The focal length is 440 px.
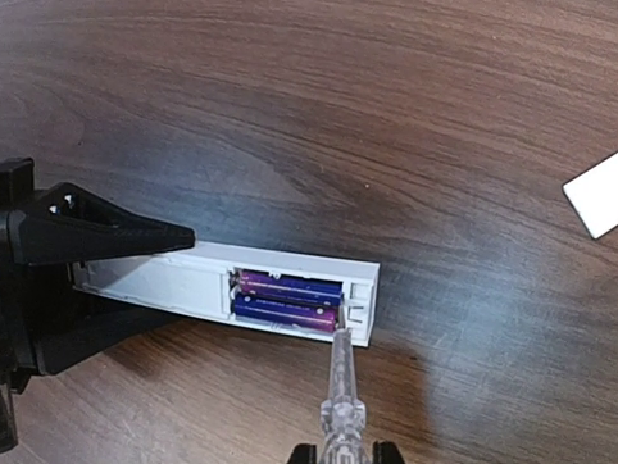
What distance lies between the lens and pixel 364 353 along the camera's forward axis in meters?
0.18

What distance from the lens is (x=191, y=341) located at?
0.21 metres

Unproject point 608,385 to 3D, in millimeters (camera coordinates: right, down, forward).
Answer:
(130, 68, 150)

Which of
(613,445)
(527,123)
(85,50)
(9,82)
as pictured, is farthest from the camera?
(9,82)

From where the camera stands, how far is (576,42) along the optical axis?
19.7 centimetres

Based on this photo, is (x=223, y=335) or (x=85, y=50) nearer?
(x=223, y=335)

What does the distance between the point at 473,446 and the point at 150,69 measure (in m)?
0.29

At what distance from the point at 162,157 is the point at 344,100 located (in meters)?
0.11

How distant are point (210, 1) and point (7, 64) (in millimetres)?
251

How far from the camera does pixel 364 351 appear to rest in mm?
185

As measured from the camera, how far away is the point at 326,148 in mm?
219

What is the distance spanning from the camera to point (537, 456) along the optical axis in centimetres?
15.1

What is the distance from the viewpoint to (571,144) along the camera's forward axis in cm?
18.4

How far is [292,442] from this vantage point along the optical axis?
0.598 feet

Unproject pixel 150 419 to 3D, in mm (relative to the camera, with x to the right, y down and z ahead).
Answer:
(-84, 98, 204)

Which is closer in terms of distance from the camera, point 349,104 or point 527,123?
point 527,123

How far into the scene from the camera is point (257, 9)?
0.26 meters

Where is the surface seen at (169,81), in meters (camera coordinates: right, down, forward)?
(-0.092, -0.098, 0.265)

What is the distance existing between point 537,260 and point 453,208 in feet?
0.15

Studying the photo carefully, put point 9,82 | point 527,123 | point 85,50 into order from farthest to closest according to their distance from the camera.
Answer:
point 9,82 → point 85,50 → point 527,123

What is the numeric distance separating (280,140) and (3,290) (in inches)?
6.07

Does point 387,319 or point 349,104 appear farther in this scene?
point 349,104

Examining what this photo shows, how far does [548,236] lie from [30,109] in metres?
0.39
